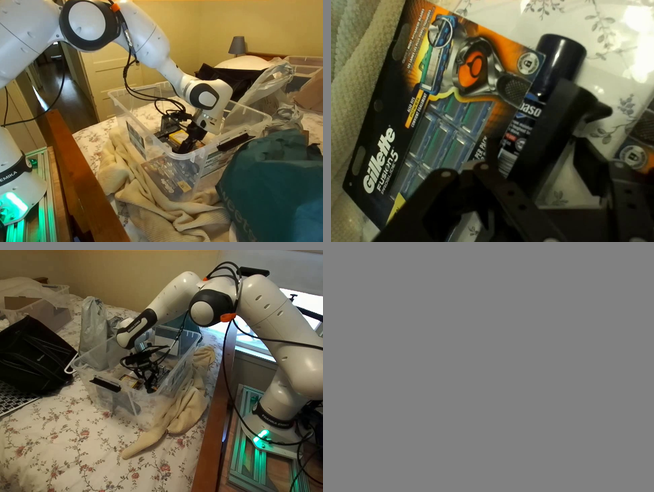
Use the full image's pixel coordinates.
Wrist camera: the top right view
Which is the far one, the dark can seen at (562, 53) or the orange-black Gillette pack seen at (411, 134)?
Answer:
The orange-black Gillette pack.
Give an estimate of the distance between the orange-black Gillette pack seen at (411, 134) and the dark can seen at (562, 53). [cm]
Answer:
13.5 cm.
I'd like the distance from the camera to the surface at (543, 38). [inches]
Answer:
6.4 in.
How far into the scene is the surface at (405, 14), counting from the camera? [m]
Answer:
0.205 m.
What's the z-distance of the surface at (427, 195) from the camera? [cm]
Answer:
10.2 cm.
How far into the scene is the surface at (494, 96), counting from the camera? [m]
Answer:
0.175 m.
